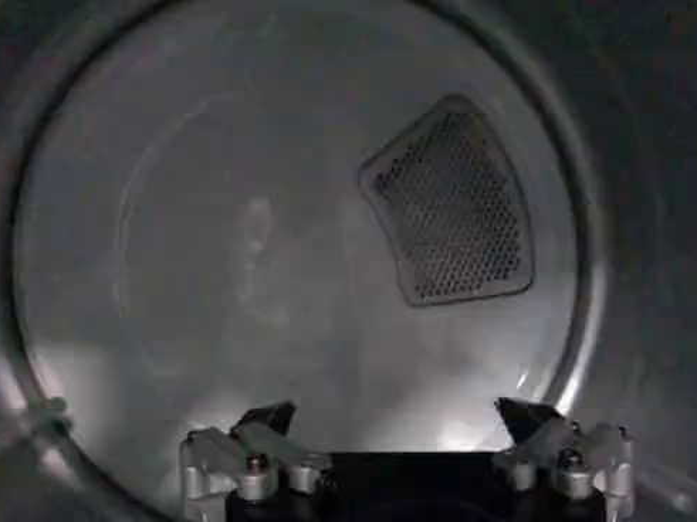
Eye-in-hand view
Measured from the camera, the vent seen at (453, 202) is 55.0 cm away.
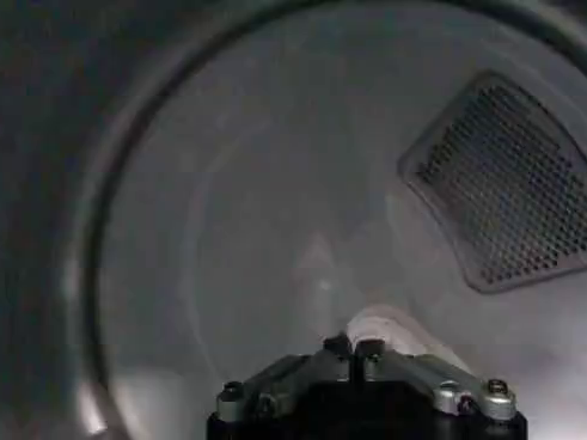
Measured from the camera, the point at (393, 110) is 44.2 cm away.
